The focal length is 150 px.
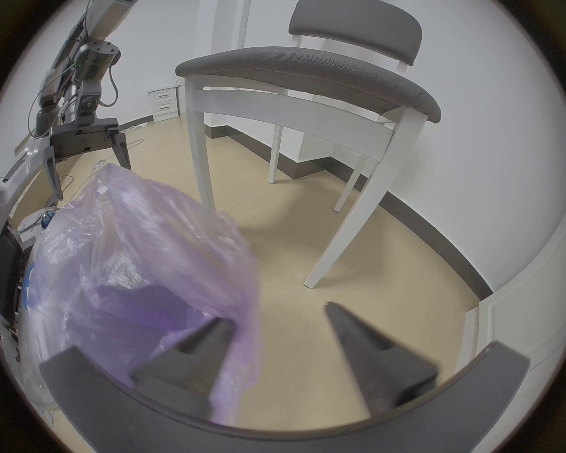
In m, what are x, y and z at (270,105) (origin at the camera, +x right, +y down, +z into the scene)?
(-0.015, -0.150, 0.157)

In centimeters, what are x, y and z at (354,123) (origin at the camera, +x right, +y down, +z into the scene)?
(7.7, -11.1, 13.6)

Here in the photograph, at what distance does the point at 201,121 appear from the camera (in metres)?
0.234

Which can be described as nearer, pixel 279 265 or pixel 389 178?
pixel 389 178

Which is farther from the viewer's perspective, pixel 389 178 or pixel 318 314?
pixel 318 314

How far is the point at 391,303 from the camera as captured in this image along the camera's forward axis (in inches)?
15.07

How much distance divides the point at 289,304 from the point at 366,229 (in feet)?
1.459

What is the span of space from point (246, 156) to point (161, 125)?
5.237 ft

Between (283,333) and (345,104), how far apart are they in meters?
0.974

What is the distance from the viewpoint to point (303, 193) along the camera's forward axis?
683 millimetres

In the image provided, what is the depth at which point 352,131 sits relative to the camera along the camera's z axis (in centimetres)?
14.2

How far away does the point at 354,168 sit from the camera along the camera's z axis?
0.762 metres

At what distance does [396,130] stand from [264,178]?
653 millimetres

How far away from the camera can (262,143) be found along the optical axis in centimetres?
80.8

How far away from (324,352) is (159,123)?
261.9 centimetres

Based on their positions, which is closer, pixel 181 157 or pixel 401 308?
pixel 401 308

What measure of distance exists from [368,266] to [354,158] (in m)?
0.575

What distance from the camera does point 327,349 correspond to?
0.292 metres

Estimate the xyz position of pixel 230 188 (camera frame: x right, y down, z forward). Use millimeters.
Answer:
(-227, -167, 633)

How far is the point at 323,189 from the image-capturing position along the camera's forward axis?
736mm

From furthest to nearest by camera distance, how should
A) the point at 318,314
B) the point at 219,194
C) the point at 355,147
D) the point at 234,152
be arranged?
the point at 234,152 > the point at 219,194 > the point at 318,314 > the point at 355,147

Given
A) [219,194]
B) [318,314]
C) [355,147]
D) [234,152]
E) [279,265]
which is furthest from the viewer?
[234,152]

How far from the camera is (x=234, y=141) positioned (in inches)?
40.30
